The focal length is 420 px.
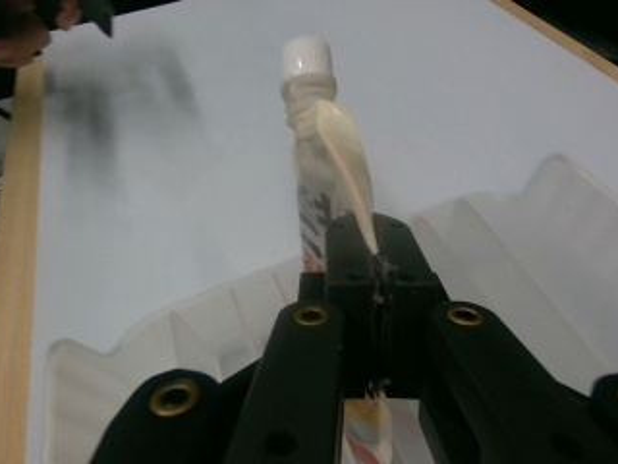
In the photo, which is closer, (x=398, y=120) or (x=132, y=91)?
(x=398, y=120)

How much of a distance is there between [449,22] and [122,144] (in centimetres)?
35.6

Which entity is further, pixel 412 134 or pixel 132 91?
pixel 132 91

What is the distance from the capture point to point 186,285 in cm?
27.9

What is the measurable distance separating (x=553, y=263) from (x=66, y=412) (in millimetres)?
222

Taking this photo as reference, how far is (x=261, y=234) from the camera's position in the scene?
297 millimetres

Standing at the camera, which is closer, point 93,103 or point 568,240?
point 568,240

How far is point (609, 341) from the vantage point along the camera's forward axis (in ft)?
0.614

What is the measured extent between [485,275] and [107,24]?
0.334 m

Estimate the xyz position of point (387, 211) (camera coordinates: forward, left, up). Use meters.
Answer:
(0.296, -0.056, 0.014)

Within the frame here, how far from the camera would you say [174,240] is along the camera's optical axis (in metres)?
0.304

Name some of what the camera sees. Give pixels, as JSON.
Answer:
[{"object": "white-capped pouch", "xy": [325, 157]}]

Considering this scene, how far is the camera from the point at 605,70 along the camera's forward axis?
1.236 feet

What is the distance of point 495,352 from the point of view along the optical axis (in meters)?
0.063

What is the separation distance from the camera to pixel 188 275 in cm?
28.4

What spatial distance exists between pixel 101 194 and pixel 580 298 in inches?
13.35

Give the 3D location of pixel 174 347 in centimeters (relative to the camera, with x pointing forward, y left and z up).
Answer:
(21.7, 6.9, -5.9)

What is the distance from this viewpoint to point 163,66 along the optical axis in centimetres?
45.5
